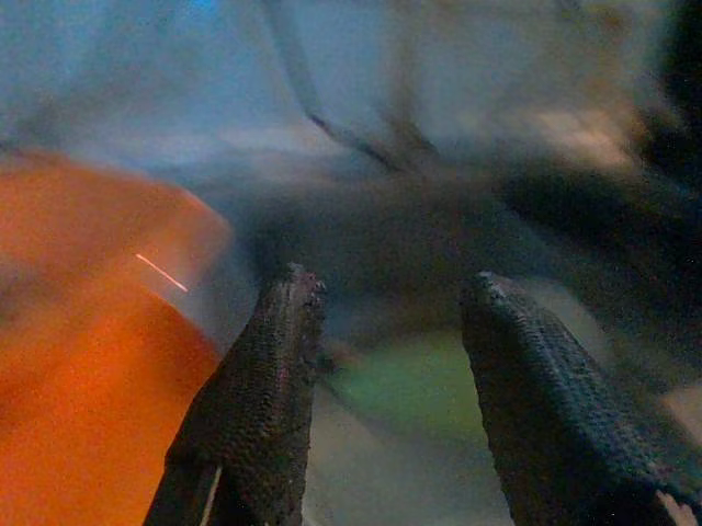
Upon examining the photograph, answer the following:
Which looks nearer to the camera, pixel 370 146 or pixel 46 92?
pixel 46 92

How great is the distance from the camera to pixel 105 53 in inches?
15.92

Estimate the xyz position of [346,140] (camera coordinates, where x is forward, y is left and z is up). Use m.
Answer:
(0.534, 0.008, 0.149)

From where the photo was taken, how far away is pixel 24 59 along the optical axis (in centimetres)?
38.4

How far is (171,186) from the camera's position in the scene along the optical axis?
0.763 ft

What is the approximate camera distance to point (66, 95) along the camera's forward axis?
408mm

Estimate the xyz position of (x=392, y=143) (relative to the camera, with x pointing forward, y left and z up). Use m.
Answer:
(0.544, -0.048, 0.149)

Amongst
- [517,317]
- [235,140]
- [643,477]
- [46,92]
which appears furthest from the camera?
[235,140]

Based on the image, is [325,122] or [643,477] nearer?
[643,477]

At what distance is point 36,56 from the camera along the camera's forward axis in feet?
1.265

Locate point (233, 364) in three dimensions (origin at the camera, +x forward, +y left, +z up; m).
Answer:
(0.070, 0.019, -0.016)

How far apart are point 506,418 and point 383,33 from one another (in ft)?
1.667

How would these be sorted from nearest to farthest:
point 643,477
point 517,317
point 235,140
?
point 643,477 < point 517,317 < point 235,140

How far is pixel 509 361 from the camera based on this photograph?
74 mm

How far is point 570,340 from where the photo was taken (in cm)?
7.2

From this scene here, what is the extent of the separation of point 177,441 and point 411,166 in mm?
498

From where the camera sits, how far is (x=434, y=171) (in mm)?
517

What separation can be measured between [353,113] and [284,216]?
0.171 m

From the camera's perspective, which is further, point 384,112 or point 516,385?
point 384,112

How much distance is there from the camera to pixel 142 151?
0.462 metres

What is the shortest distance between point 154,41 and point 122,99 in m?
0.065

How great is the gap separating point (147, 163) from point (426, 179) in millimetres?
304

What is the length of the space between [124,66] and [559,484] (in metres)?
0.487
